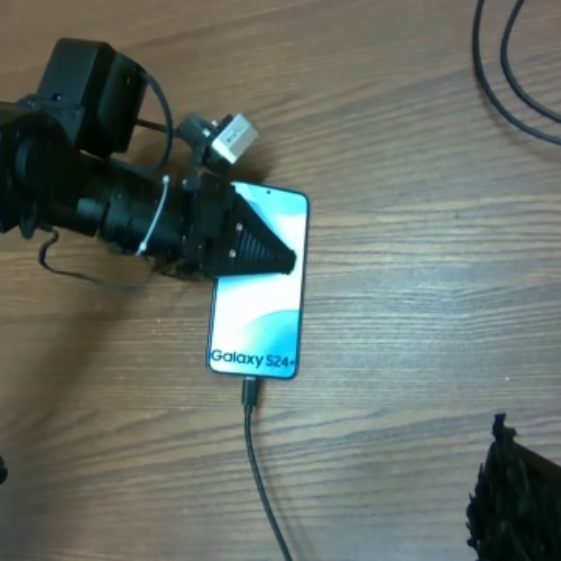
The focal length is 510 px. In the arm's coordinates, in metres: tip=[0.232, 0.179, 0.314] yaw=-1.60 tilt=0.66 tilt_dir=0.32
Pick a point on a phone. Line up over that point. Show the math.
Phone: pixel (254, 326)
Going straight down, the gripper lands at: (345, 397)
Gap right in the image ≈ -0.071 m
Gap up in the image ≈ 0.057 m
Image right, in the arm's axes = (cos(yaw), sin(yaw)) = (cos(-1.60), sin(-1.60)) = (-0.029, -1.000)
Image up, in the arm's axes = (-sin(yaw), cos(yaw)) = (1.000, -0.029)
Move = gap right × image right + gap up × image up = -0.071 × (-0.029, -1.000) + 0.057 × (1.000, -0.029) = (0.059, 0.069) m
New position = tip + move = (0.232, 0.179) + (0.059, 0.069) = (0.291, 0.248) m
Length of the move = √(0.059² + 0.069²) = 0.091 m
Lined up before moving (within 0.02 m)? 0.091 ≥ 0.02, so no
